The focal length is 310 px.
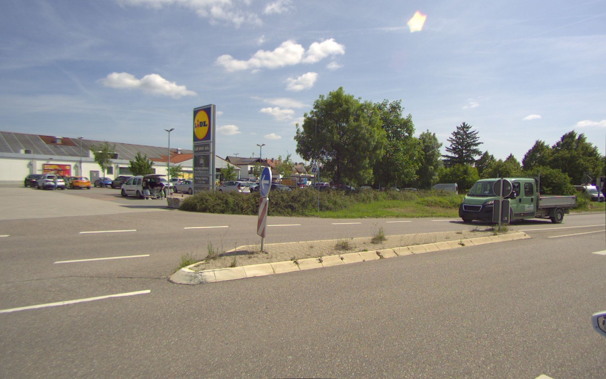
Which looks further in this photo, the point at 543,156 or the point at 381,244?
the point at 543,156

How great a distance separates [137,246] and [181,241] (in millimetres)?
1033

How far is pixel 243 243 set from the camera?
23.2ft

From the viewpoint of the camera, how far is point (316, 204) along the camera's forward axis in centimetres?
1742

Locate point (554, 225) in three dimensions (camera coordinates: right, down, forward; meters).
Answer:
(10.73, 1.40, 13.41)

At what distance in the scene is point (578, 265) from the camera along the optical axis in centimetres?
623

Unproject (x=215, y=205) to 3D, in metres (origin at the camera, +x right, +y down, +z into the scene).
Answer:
(-4.70, 0.70, 16.28)

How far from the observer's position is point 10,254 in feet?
20.5

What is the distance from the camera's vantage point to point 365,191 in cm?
2268

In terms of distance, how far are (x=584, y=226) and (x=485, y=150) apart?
6760cm

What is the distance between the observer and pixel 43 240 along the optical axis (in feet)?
24.9

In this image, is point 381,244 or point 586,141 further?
point 586,141

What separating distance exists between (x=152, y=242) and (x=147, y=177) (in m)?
21.5

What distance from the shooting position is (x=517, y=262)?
6.34m

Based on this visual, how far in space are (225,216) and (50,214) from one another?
695cm

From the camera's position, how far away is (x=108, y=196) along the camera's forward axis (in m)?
23.0

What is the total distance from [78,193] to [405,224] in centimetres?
2614

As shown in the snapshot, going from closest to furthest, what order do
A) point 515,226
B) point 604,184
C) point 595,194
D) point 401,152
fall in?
point 515,226 < point 401,152 < point 595,194 < point 604,184

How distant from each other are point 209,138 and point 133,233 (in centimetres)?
1034

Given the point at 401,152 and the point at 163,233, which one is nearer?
the point at 163,233

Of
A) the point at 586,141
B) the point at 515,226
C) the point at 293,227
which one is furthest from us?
the point at 586,141

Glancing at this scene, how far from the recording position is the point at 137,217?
495 inches

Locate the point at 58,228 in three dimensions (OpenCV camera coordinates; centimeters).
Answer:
(-753, 107, 947)
